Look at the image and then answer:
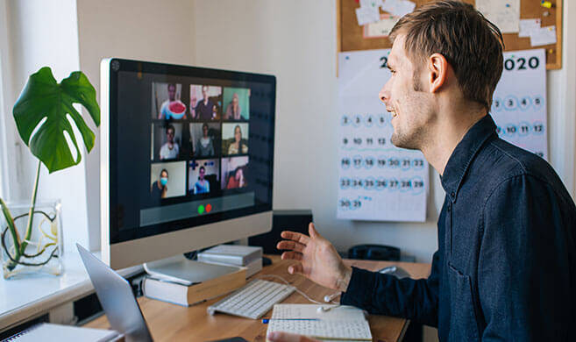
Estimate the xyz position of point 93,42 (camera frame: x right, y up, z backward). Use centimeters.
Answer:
(-65, 43, -157)

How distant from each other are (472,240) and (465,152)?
200 millimetres

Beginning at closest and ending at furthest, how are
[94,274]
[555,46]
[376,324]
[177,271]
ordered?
[94,274]
[376,324]
[177,271]
[555,46]

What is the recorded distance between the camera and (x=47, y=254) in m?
1.37

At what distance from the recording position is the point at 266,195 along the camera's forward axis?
1593 mm

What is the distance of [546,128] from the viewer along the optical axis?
5.85 ft

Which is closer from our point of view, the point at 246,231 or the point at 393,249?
the point at 246,231

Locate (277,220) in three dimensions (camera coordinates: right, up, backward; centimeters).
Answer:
(-4, -20, -188)

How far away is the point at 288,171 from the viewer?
6.98 feet

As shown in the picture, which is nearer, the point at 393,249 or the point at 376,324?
the point at 376,324

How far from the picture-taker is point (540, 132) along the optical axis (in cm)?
179

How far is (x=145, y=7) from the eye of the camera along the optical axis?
184cm

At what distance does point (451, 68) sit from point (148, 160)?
782 mm

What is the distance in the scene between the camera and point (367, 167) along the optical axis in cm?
199

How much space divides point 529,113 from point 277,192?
109 cm

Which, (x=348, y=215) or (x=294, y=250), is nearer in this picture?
(x=294, y=250)

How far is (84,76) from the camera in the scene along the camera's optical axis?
1.26 m

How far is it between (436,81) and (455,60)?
0.06 metres

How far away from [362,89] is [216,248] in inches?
35.3

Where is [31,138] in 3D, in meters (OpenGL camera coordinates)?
(-0.72, 0.09, -1.31)

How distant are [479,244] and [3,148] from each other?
151cm

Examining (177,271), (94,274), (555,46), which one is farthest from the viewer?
(555,46)

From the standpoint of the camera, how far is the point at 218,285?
1351 millimetres
